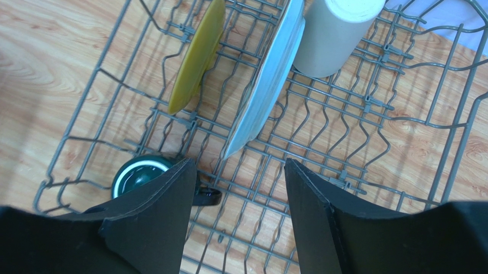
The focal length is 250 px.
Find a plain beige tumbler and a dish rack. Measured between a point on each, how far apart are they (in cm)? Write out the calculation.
Plain beige tumbler: at (339, 19), depth ≈ 23.1 cm
Dish rack: at (346, 125), depth ≈ 36.3 cm
Difference in the image plane ≈ 11.3 cm
Depth difference = 36.3 - 23.1 = 13.2 cm
Total distance = √(difference in the image plane² + depth difference²) = √(11.3² + 13.2²) = 17.4 cm
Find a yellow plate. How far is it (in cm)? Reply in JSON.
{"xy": [202, 48], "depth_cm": 24.2}
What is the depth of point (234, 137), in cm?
20.3
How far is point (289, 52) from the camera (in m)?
0.201
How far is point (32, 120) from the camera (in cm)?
36.1
